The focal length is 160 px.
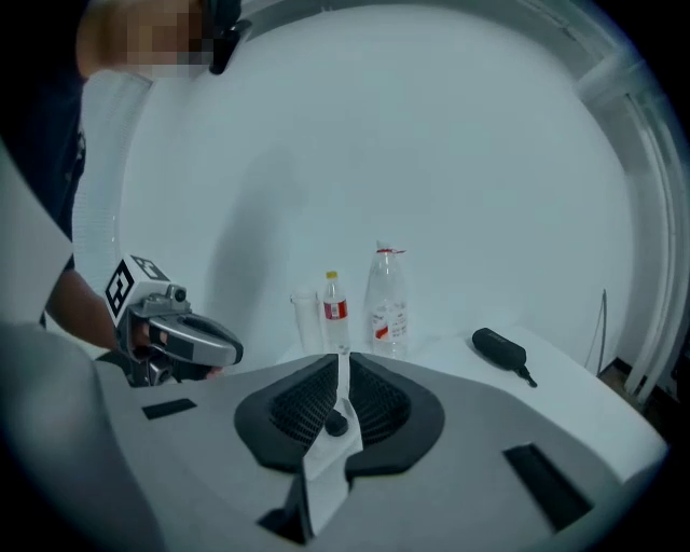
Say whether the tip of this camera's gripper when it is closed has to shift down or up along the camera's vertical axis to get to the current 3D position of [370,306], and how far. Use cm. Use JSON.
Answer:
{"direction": "down", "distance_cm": 5.0}

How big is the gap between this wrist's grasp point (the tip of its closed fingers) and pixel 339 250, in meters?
0.389

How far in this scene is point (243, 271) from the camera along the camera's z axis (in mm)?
539

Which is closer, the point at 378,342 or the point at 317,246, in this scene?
the point at 378,342

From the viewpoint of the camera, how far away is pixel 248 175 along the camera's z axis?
19.39 inches

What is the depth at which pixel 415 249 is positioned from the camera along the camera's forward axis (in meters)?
0.438

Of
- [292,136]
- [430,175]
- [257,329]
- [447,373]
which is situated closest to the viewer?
[447,373]

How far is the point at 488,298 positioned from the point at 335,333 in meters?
0.490

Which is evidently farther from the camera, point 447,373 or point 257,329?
point 257,329

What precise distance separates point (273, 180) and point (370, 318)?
554 millimetres

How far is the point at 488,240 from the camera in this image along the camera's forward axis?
39.2 centimetres

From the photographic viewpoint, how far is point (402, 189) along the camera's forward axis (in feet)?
1.383

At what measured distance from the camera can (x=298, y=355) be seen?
18.16 inches

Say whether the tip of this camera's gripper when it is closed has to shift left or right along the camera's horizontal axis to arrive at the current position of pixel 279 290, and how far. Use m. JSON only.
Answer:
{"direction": "left", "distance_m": 0.211}

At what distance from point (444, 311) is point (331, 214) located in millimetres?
451

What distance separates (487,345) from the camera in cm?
31.5

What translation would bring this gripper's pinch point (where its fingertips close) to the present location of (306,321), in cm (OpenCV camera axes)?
(-10.0, 8.5, 33.4)

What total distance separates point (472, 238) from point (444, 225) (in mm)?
98

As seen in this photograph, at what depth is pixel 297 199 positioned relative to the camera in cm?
47.6

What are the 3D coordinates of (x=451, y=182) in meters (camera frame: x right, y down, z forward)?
(0.313, -0.265, 0.392)

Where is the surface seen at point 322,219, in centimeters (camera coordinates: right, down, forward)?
(-6.5, -16.1, 47.1)

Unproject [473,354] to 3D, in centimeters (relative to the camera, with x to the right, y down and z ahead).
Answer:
(34.9, 22.0, 34.5)

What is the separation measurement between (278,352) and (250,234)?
0.441 metres

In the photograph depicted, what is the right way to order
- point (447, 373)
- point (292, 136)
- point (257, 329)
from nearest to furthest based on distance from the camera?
1. point (447, 373)
2. point (292, 136)
3. point (257, 329)

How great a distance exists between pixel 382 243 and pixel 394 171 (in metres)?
0.235

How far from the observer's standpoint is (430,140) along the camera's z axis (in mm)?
383

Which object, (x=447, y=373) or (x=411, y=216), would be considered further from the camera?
(x=411, y=216)
